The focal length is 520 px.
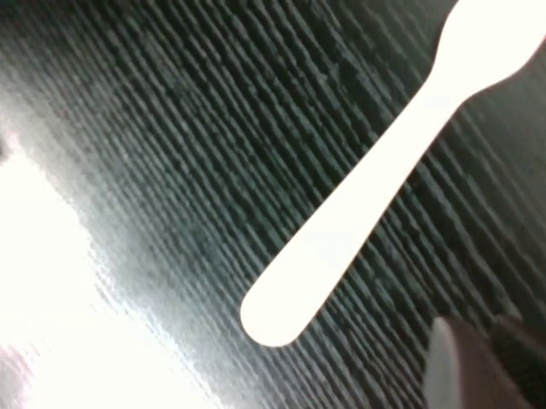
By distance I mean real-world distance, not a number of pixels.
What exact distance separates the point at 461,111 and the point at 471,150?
1.3 centimetres

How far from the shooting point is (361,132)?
0.167 metres

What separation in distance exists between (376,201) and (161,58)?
86 millimetres

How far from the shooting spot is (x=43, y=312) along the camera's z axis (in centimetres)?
19.6

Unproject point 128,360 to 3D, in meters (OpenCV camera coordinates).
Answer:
(-0.053, 0.054, 0.193)

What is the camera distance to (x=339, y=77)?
0.545 feet

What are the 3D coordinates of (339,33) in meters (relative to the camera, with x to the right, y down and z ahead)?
(0.021, -0.058, 0.164)

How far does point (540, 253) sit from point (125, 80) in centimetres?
14.7

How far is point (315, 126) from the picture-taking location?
0.169 meters

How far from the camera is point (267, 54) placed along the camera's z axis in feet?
0.553

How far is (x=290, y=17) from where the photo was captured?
0.166 m

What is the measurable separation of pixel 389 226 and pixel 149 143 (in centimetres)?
8.6

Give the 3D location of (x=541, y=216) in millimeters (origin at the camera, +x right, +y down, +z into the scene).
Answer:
(84, 0, 162)

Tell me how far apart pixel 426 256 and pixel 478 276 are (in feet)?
0.056

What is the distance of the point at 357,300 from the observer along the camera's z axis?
175 mm

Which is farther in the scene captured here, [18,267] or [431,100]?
[18,267]

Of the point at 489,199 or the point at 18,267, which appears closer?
the point at 489,199

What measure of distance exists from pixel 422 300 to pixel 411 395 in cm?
3.4

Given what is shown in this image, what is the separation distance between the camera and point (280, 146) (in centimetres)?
17.2

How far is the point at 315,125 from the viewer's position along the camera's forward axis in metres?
0.169
